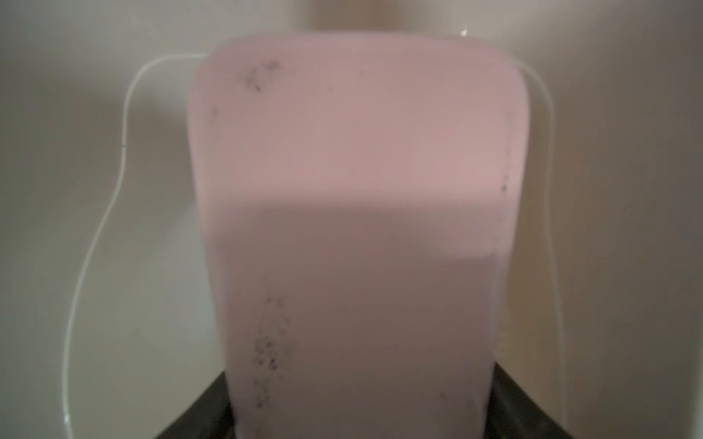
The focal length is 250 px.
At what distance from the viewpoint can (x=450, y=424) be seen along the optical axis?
2.31 inches

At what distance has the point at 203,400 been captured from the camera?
0.206 feet

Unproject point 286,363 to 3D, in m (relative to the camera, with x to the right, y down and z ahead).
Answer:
(-0.016, 0.032, 0.056)

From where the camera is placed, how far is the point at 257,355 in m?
0.056

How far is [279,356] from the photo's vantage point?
2.19 inches

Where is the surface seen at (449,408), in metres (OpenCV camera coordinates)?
(0.022, 0.044, 0.058)

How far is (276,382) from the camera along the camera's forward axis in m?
0.057

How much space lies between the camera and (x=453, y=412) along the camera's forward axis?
0.058 m

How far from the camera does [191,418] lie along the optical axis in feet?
0.192

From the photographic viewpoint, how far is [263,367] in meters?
0.056

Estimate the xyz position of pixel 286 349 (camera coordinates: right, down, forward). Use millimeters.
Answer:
(-16, 29, 55)

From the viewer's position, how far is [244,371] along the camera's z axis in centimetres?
5.6
